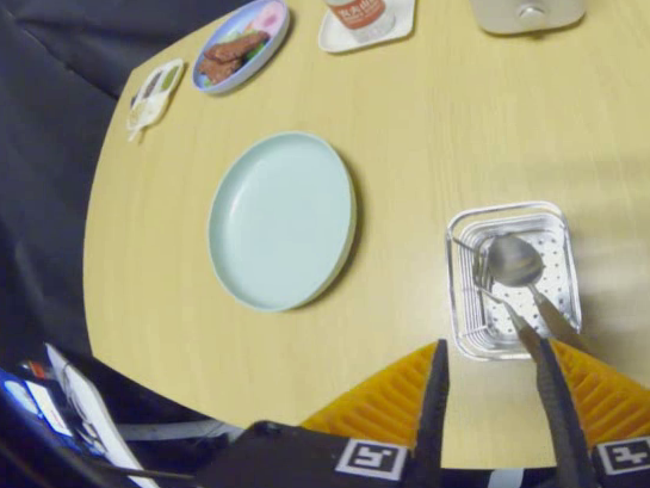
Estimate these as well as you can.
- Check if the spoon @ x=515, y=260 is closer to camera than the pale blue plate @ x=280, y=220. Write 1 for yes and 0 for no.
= 1
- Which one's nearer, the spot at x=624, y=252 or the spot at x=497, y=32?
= spot at x=624, y=252
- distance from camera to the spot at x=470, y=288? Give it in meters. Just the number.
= 0.304
